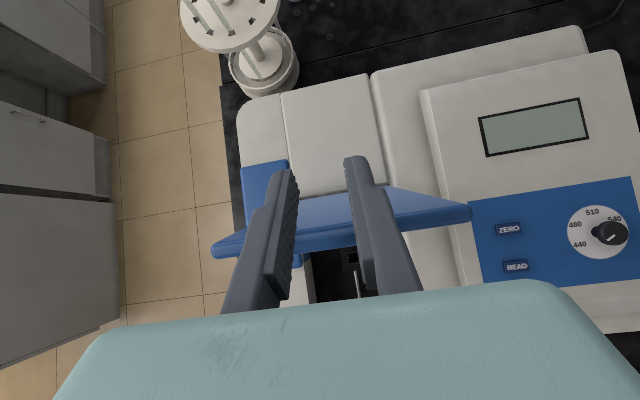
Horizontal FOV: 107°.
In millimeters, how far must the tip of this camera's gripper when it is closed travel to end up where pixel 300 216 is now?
77

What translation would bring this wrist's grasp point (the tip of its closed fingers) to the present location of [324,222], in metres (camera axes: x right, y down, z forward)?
(0.003, 0.037, 0.018)

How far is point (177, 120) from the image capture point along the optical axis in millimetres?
1558

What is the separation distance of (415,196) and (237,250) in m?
0.14

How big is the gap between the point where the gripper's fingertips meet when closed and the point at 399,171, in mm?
275

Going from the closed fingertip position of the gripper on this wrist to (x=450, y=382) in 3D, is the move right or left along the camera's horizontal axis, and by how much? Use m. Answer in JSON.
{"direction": "right", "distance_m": 0.016}

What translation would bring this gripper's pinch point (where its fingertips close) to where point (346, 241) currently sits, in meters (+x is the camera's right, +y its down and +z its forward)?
(0.013, 0.044, -0.012)

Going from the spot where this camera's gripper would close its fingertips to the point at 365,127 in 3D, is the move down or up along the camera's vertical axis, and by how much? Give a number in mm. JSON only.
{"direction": "up", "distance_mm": 99}

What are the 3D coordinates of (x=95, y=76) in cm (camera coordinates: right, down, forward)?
(-150.9, -83.0, 159.8)

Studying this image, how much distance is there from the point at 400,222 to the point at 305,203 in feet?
0.64

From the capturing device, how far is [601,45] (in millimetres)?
482

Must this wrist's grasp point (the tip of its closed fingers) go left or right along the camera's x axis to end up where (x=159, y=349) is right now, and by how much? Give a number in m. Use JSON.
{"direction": "left", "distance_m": 0.028}

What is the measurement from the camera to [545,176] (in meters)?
0.32

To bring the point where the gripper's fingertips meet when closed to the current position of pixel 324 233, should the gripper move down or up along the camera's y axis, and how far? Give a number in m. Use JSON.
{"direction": "down", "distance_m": 0.041}

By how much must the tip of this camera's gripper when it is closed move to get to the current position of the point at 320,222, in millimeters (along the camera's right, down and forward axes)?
(0, 37, 20)

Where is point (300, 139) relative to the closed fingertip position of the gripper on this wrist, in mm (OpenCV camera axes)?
(-34, -82, 279)

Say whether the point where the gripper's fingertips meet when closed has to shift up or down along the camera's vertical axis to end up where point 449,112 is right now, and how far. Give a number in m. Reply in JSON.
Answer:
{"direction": "up", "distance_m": 0.103}

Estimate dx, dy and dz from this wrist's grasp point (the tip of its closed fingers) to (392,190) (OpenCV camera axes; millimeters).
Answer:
(85, 12, 144)

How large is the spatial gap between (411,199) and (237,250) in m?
0.13

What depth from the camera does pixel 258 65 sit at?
0.53 m
